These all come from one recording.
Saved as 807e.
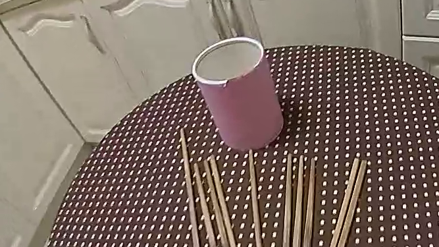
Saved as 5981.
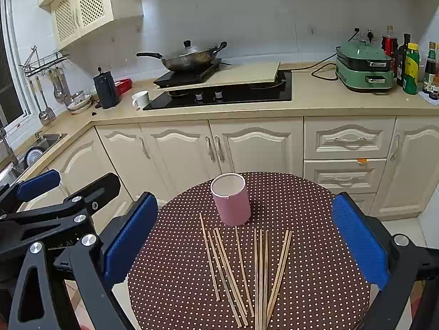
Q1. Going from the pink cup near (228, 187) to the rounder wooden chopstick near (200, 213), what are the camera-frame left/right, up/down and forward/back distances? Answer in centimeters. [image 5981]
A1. 7.7 cm to the left, 8.2 cm down and 3.2 cm forward

